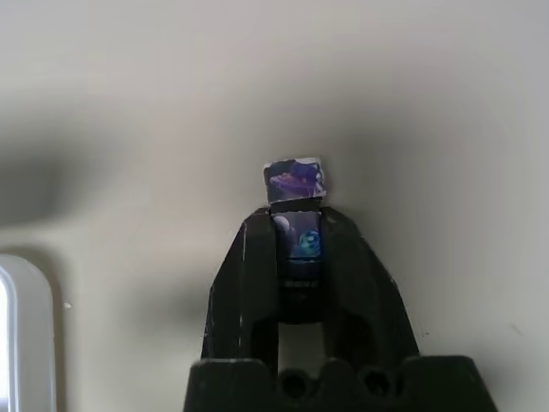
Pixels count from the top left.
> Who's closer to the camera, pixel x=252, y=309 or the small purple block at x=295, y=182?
Pixel x=252, y=309, by the look of it.
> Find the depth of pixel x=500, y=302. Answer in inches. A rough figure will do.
I'd say 4 inches.
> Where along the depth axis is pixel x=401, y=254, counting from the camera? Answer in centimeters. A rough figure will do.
Estimated at 11 centimeters.
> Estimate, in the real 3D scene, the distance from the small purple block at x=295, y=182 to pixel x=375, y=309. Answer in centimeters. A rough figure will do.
Looks like 4 centimeters.
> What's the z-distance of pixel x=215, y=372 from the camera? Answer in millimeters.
61 millimeters.
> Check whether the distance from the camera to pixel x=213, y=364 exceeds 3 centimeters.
yes
